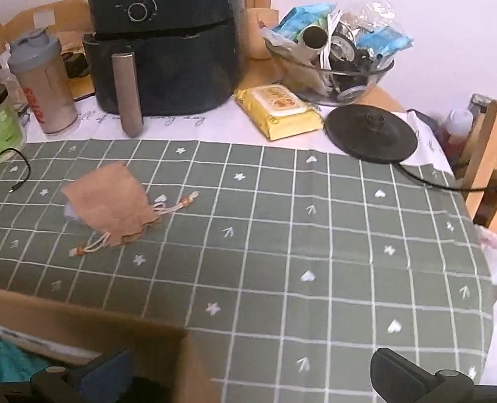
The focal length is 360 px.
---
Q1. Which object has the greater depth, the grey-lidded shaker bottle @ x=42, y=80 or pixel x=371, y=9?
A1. pixel x=371, y=9

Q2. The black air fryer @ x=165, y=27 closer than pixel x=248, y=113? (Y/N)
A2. Y

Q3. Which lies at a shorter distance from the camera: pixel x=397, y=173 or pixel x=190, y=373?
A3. pixel x=190, y=373

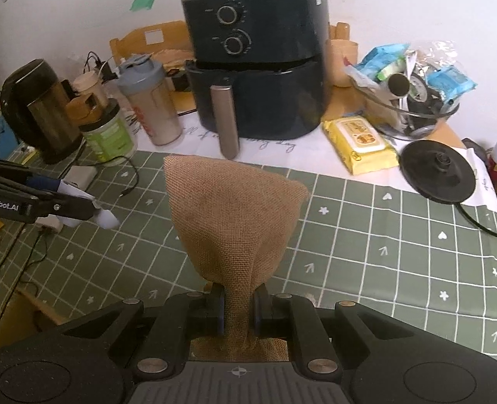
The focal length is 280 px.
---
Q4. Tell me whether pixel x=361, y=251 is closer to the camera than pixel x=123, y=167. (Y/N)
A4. Y

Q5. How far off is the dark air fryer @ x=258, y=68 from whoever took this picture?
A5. 45.4 cm

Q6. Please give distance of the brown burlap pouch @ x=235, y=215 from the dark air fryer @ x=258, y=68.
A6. 39.6 cm

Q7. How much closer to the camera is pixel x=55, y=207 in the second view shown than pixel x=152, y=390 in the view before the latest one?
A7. 4.2 cm

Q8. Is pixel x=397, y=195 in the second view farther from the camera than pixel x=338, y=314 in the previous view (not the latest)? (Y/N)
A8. Y

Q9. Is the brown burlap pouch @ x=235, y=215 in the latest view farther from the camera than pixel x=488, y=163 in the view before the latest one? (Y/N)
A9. N

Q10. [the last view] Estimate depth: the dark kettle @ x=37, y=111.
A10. 53.7 cm

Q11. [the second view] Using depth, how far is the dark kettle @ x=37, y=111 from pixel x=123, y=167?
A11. 28.5 cm

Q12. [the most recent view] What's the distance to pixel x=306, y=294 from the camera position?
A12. 34.9 cm

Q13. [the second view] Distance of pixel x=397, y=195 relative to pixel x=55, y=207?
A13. 45.6 cm

